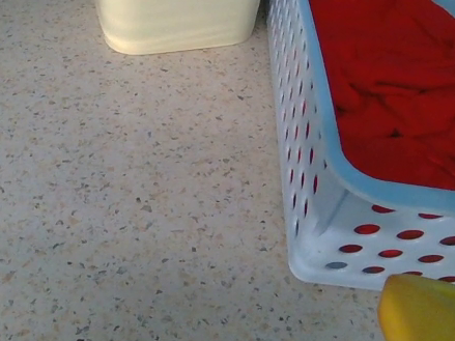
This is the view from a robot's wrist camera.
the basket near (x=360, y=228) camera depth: 0.14 m
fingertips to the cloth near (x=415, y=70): 0.22 m
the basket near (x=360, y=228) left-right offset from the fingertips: 0.06 m to the right
